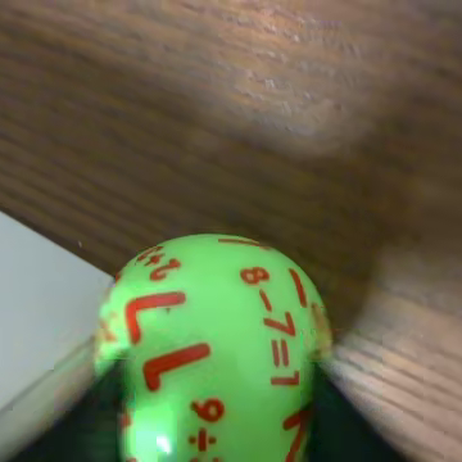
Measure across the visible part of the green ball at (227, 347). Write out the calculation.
Physical size ~ 5.2 cm
Endpoints: (96, 347), (329, 347)
Size in pixels = 329 - 96 = 233 px
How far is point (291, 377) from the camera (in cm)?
8.3
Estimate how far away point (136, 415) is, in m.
0.08
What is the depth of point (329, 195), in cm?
11.9
